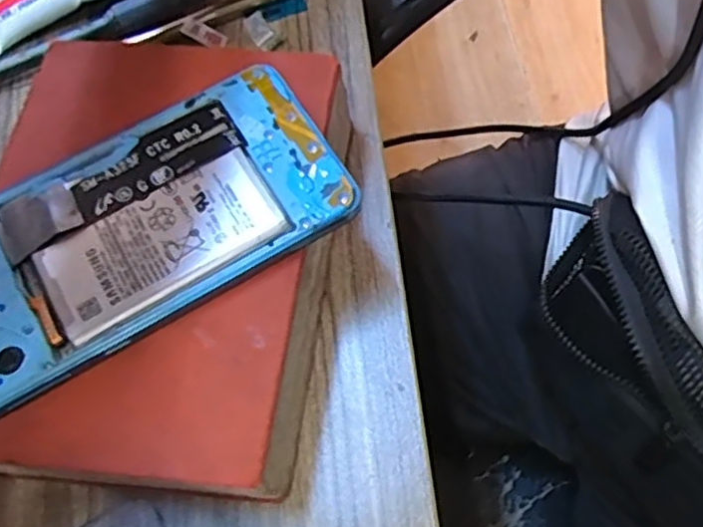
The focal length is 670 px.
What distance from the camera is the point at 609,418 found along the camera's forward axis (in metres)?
0.34

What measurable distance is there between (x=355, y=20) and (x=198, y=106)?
0.11 m

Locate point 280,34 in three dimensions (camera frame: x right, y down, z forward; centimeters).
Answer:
(-3.1, -10.5, 32.0)

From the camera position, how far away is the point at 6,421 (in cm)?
21.6

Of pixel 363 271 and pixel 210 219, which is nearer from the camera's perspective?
pixel 210 219

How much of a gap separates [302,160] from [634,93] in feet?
0.64

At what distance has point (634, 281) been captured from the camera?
303 mm

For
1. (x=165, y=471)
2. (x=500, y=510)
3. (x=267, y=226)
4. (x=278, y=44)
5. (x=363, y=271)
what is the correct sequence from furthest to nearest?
1. (x=500, y=510)
2. (x=278, y=44)
3. (x=363, y=271)
4. (x=267, y=226)
5. (x=165, y=471)

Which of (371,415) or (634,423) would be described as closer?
(371,415)

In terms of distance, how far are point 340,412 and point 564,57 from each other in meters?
1.12

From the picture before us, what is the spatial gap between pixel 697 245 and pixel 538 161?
19.5 cm

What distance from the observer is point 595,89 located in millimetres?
1179

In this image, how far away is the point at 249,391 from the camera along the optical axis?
0.688 ft

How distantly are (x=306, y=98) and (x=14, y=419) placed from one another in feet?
0.47

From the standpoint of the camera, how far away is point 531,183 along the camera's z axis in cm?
43.2

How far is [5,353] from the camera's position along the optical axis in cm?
21.9

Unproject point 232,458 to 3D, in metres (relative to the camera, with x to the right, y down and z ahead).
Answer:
(-0.034, 0.058, 0.201)

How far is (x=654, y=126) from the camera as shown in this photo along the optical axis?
30.1 cm

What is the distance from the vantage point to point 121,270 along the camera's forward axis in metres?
0.22

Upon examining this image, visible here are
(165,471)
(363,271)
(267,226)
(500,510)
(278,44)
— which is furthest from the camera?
(500,510)

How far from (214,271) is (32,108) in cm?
10.4

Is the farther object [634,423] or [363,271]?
[634,423]

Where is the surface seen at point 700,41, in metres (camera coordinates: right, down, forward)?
(0.139, -0.089, 0.256)
